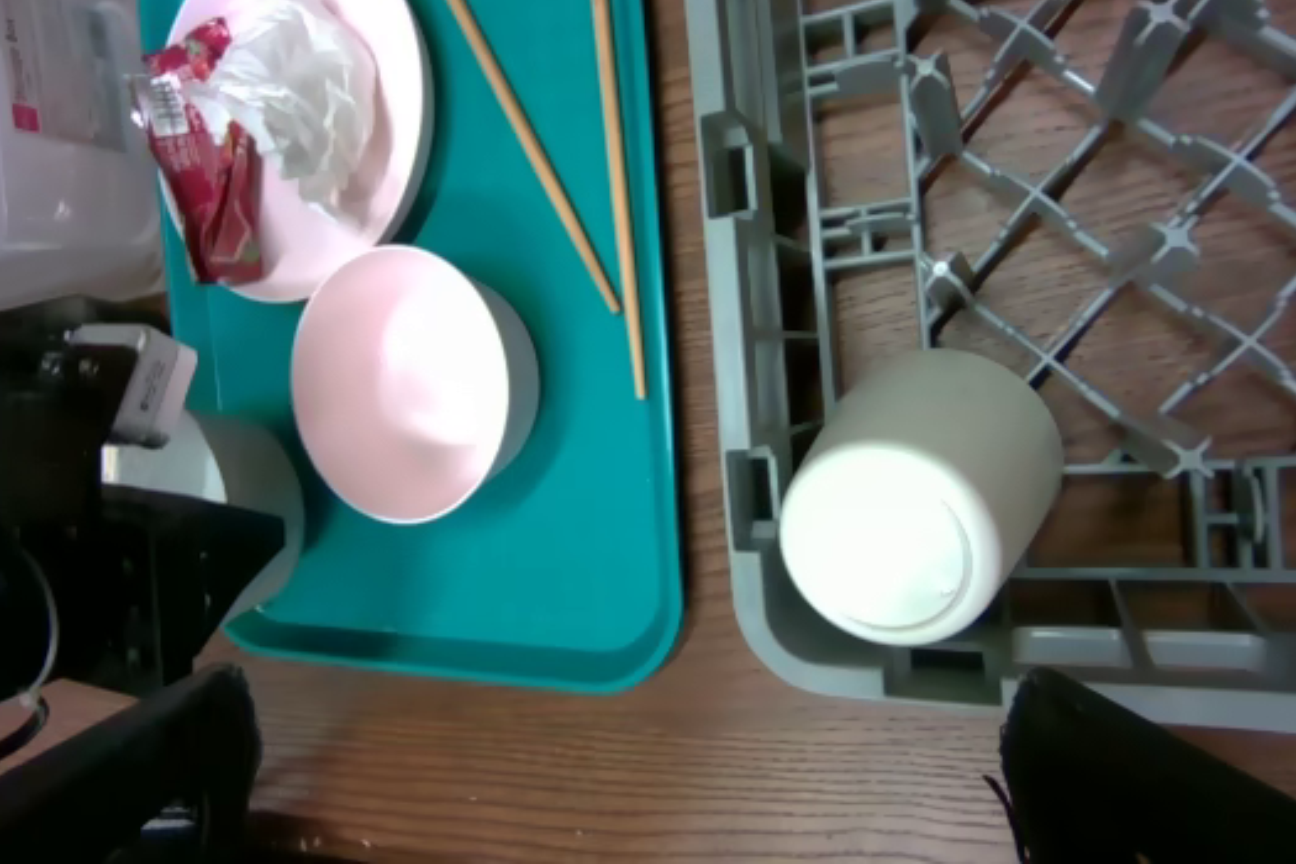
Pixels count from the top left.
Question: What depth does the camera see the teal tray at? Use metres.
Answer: About 0.383 m.

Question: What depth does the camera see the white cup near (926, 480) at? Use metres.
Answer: About 0.194 m.

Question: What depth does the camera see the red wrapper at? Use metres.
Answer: About 0.413 m.

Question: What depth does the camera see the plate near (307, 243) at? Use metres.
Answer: About 0.416 m.

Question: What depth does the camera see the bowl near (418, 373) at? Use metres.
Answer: About 0.388 m.

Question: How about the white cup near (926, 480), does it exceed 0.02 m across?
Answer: Yep

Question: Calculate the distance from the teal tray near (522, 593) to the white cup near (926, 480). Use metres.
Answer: About 0.235 m.

